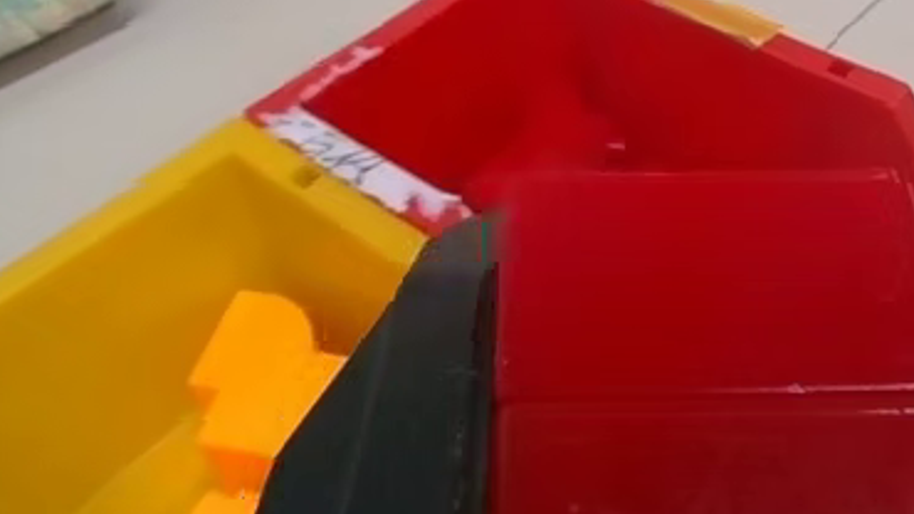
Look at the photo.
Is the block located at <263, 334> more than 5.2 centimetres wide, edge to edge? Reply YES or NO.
NO.
